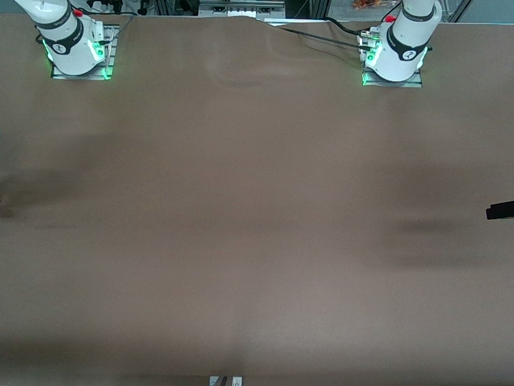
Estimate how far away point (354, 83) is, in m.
1.243
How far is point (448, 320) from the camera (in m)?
1.012
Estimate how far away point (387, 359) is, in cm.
98.0
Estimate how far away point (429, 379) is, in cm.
96.6
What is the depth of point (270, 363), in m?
0.978
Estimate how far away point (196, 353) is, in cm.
98.3
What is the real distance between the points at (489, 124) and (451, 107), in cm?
12.4
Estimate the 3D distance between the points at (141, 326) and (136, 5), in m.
1.889
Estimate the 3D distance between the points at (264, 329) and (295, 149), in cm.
53.8
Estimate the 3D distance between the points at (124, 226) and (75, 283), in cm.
20.0
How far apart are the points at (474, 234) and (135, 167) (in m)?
0.999
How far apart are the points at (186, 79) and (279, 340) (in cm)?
84.6
